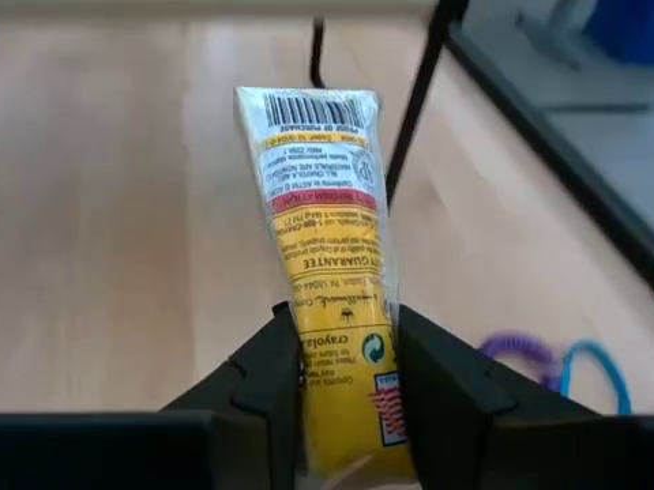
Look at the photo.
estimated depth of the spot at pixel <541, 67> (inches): 99.0
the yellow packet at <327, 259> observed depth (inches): 3.6
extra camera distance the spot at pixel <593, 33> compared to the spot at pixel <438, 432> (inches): 109.3
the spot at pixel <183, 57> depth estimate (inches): 17.9
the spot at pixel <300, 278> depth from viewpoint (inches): 3.5
